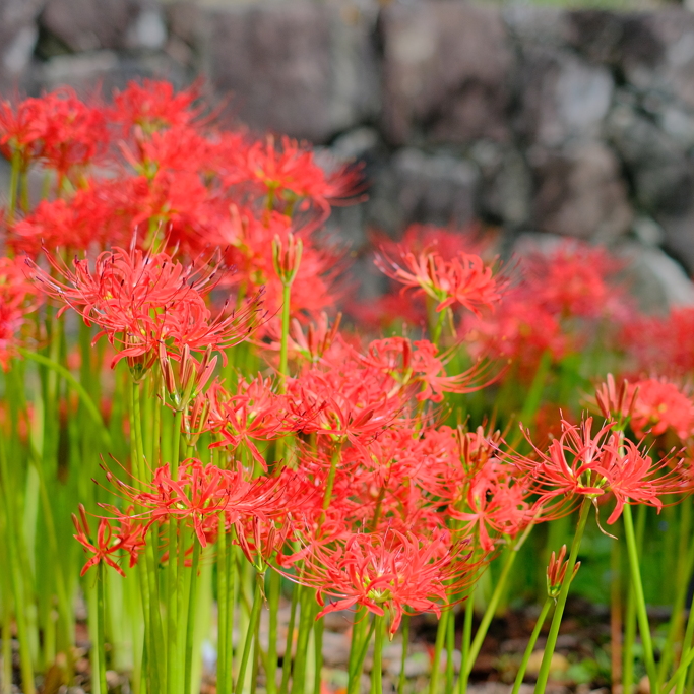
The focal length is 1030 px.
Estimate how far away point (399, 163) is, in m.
2.23
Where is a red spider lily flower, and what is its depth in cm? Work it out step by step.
Pixel: (146, 306)
Opposite edges: (32, 272), (246, 335)
Size in the image = sqrt((246 - 32)^2 + (335 - 272)^2) = 223 px
Physical size: about 16.3 cm
Distance = focal length * physical size / size in the image = 1030 * 16.3 / 223 = 75.3 cm
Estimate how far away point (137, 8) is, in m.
2.08
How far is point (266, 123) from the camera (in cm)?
214.7
